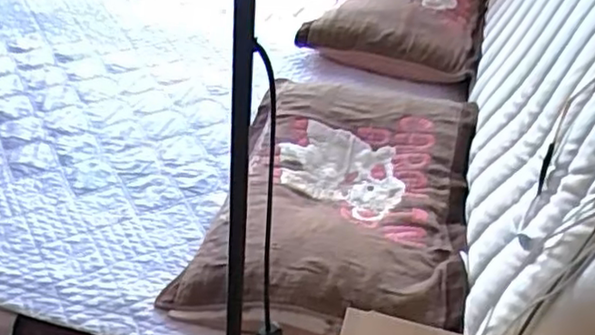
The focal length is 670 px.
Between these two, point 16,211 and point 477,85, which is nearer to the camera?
point 16,211

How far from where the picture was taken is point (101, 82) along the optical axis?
1515mm

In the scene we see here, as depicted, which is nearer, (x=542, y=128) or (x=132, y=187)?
(x=542, y=128)

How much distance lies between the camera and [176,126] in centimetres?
141.7

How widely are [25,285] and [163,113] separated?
503 millimetres

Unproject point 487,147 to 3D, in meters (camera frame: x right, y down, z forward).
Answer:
(0.338, -0.036, 1.210)

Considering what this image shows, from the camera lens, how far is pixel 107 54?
1.62 m

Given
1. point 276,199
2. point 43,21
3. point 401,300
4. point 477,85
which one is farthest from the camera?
point 43,21

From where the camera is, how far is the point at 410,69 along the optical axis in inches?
62.69

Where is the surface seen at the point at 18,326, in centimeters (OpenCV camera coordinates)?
(-42.2, 24.0, 101.1)

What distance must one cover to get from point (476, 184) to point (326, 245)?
312 millimetres

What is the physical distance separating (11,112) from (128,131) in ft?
0.79

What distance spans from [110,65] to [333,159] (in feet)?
2.03

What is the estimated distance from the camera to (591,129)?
2.587 feet

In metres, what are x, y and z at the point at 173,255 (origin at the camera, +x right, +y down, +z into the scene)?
(-0.207, 0.145, 1.115)

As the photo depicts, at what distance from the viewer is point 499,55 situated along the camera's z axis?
1.48 meters

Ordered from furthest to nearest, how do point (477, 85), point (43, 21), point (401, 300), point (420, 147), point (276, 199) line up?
point (43, 21), point (477, 85), point (420, 147), point (276, 199), point (401, 300)

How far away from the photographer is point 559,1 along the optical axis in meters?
1.32

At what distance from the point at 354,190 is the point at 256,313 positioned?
34.5 cm

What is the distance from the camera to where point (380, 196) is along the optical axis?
3.944 feet

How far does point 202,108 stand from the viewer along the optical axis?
146.7 centimetres

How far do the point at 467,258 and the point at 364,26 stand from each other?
82.9 cm

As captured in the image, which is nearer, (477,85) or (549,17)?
(549,17)
